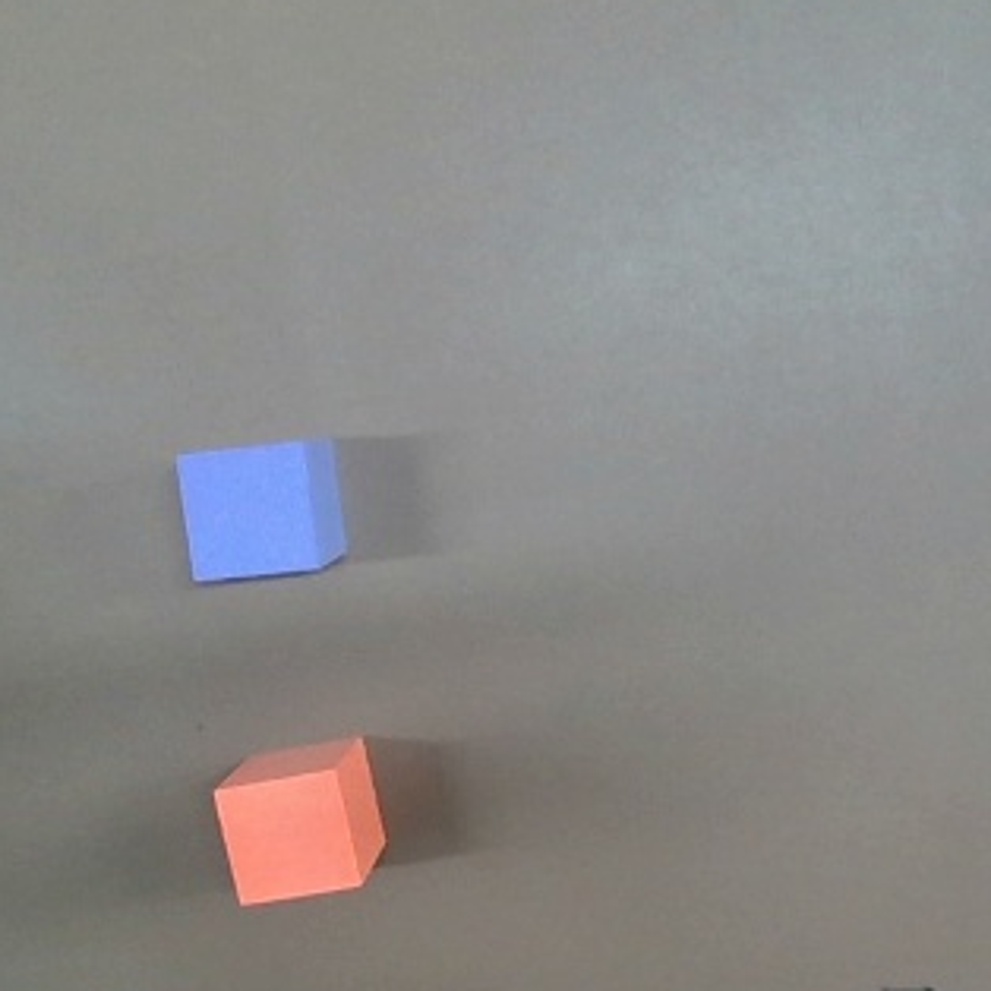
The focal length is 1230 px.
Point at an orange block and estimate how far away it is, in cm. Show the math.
Location: (301, 818)
Edges: (225, 837), (377, 807)
Size in the image = √((377 − 225)² + (837 − 807)²) = 155 px
Actual size ≈ 7.5 cm
Distance from the camera = focal length × actual size / size in the image = 1230 × 7.5 / 155 = 59.5 cm
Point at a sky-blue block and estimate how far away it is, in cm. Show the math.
Location: (260, 503)
Edges: (254, 445), (270, 577)
Size in the image = √((270 − 254)² + (577 − 445)²) = 133 px
Actual size ≈ 6.2 cm
Distance from the camera = focal length × actual size / size in the image = 1230 × 6.2 / 133 = 57.3 cm
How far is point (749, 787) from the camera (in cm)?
64.7
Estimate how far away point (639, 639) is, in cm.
63.6
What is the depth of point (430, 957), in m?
0.666
